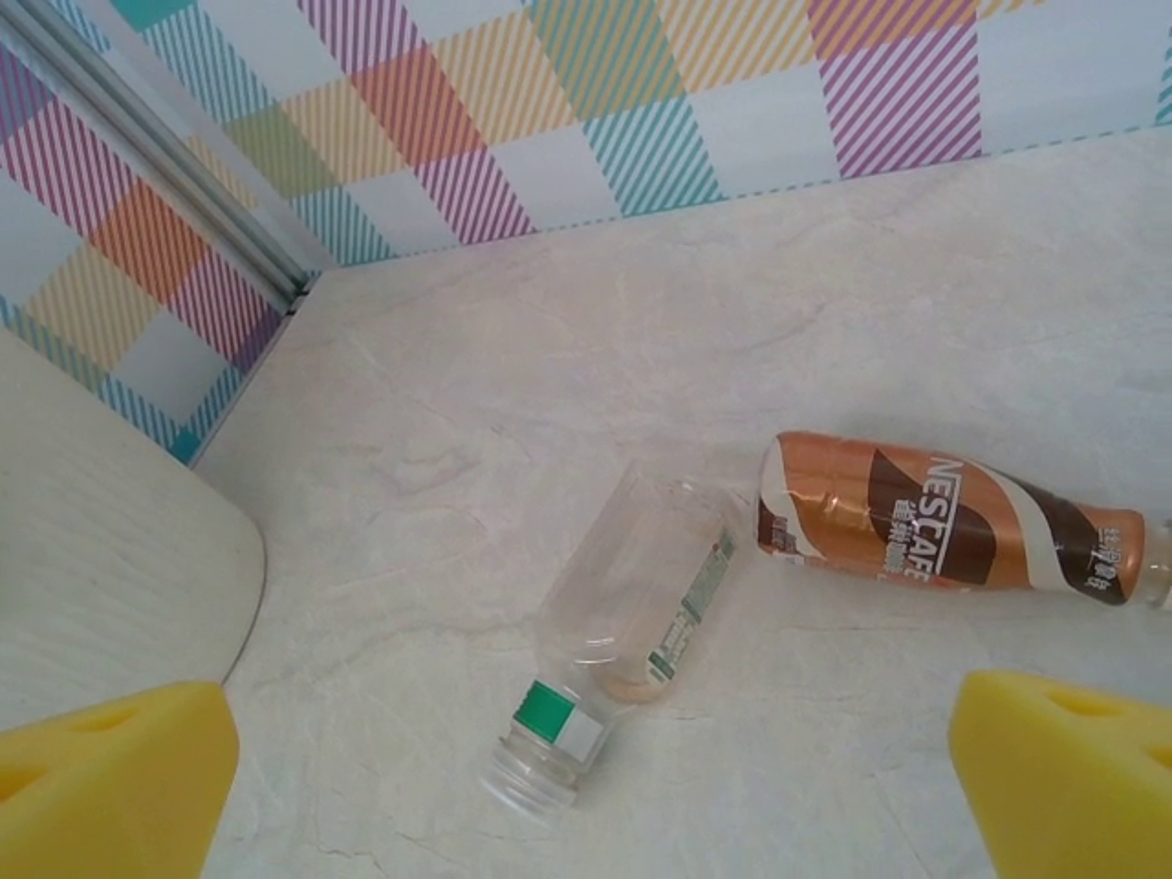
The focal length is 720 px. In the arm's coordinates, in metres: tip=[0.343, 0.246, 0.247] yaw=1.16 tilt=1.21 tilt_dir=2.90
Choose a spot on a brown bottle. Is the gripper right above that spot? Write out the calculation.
Brown bottle: at (953, 531)
Where the gripper would land: below the image
Gap right in the image ≈ 0.071 m
Gap up in the image ≈ 0.117 m
Image right, in the arm's axes = (cos(yaw), sin(yaw)) = (cos(1.16), sin(1.16)) = (0.399, 0.917)
Image up, in the arm's axes = (-sin(yaw), cos(yaw)) = (-0.917, 0.399)
Move = gap right × image right + gap up × image up = 0.071 × (0.399, 0.917) + 0.117 × (-0.917, 0.399) = (-0.079, 0.112) m
New position = tip + move = (0.343, 0.246) + (-0.079, 0.112) = (0.264, 0.358) m
Length of the move = √((-0.079)² + 0.112²) = 0.137 m
Lined up (within 0.02 m)? 0.137 ≥ 0.02, so no
